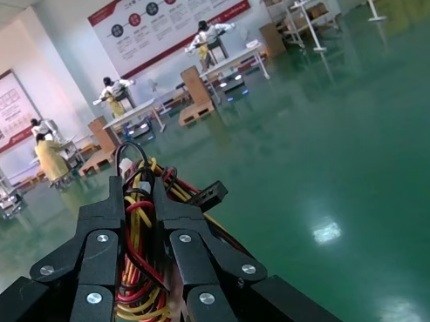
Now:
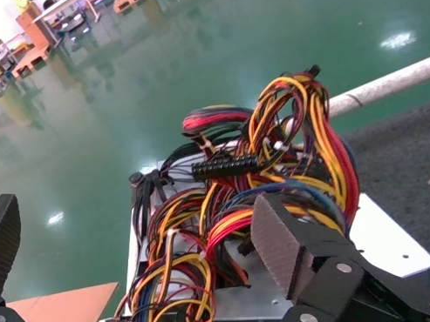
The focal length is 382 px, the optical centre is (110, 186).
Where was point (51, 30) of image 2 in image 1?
[118, 136]
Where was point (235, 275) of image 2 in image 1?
out of view
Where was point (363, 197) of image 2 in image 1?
out of view
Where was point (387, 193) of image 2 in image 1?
out of view
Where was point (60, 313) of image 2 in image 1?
out of view
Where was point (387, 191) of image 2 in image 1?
out of view
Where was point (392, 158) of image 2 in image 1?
out of view
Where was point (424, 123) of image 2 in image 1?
out of view
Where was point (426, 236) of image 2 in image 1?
out of view
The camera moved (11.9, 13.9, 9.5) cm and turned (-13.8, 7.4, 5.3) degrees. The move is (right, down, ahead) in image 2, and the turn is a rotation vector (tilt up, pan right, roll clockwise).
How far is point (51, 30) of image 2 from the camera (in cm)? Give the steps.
Match in image 1: (118, 136)
Lens distortion: small
Corrected for the turn = (118, 136) rotated by (13.8, -7.4, -5.3) degrees = (58, 39)
Parallax in y = 39 - 30 = 9 px, too small to triangulate
Depth by eye ≈ 758.8 cm
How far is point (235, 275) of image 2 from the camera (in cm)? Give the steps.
Match in image 1: out of view, so can't triangulate
Depth by eye ≈ 31.9 cm
